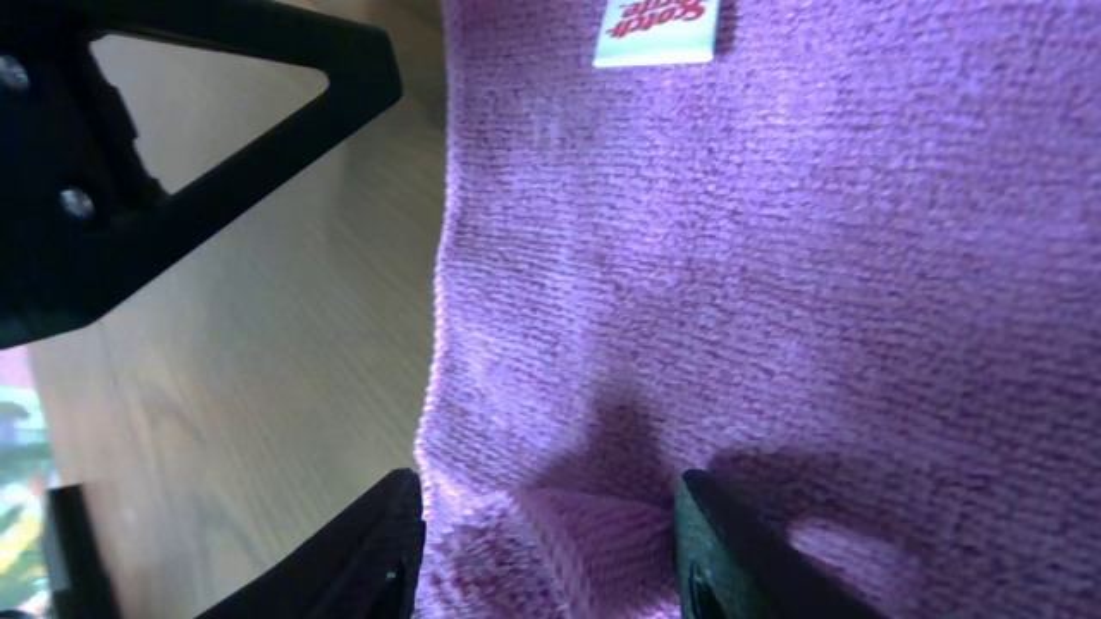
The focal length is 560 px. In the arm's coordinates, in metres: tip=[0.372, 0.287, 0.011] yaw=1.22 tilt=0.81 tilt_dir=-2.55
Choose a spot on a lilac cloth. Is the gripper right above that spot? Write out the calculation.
Lilac cloth: at (769, 275)
Where the gripper would land: (544, 511)
Error right in the image ≈ 0.031 m
Error up in the image ≈ 0.039 m
Image right, in the arm's axes = (cos(yaw), sin(yaw)) = (cos(1.22), sin(1.22)) = (0.344, 0.939)
Image up, in the arm's axes = (-sin(yaw), cos(yaw)) = (-0.939, 0.344)
Move = error right * image right + error up * image up = 0.031 * (0.344, 0.939) + 0.039 * (-0.939, 0.344) = (-0.026, 0.043) m
Goal = tip + move = (0.372, 0.287) + (-0.026, 0.043) = (0.346, 0.330) m
Distance to move = sqrt((-0.026)^2 + 0.043^2) = 0.050 m
Lined up (within 0.02 m)? 0.050 >= 0.02, so no
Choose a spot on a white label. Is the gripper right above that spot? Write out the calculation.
White label: at (656, 31)
Where the gripper would land: (544, 511)
Error right in the image ≈ 0.013 m
Error up in the image ≈ 0.083 m
Image right, in the arm's axes = (cos(yaw), sin(yaw)) = (cos(1.22), sin(1.22)) = (0.344, 0.939)
Image up, in the arm's axes = (-sin(yaw), cos(yaw)) = (-0.939, 0.344)
Move = error right * image right + error up * image up = 0.013 * (0.344, 0.939) + 0.083 * (-0.939, 0.344) = (-0.073, 0.041) m
Goal = tip + move = (0.372, 0.287) + (-0.073, 0.041) = (0.299, 0.328) m
Distance to move = sqrt((-0.073)^2 + 0.041^2) = 0.084 m
Lined up (within 0.02 m)? 0.084 >= 0.02, so no
